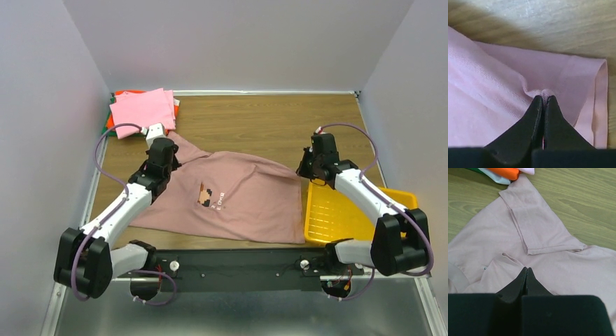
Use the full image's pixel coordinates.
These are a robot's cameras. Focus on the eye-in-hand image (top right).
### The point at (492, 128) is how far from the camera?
about 25.7cm

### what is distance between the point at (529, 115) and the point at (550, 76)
about 10.8cm

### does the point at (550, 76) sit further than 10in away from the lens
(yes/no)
no

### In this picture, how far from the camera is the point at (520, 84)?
about 21.8cm

